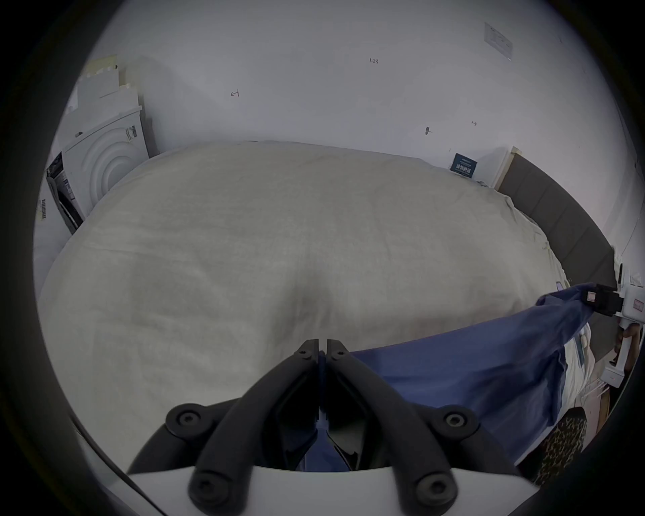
Query: How far into the scene is the point at [435, 144], counting from the camera?
[A] 1.684 m
[B] 0.364 m
[C] 0.783 m
Result: [C]
Query: In three-dimensional space, how far apart are the point at [344, 248] and the point at [188, 137]?
[A] 0.566 m
[B] 0.395 m
[C] 0.810 m
[D] 1.161 m
Result: [D]
Query: how far the point at [402, 184] from the point at [307, 287]
[A] 0.840 m
[B] 1.481 m
[C] 0.477 m
Result: [C]
Query: please estimate depth for the point at [402, 184]
[A] 1.126 m
[B] 0.542 m
Result: [B]
Query: how about the point at [307, 287], is it farther than 0.1 m from the camera
[A] No
[B] Yes
Result: [B]
Query: Estimate how far from the lens the point at [487, 306] is.
[A] 0.070 m
[B] 0.268 m
[C] 0.137 m
Result: [B]
Query: Report the depth value at the point at [365, 146].
[A] 0.848 m
[B] 1.856 m
Result: [A]
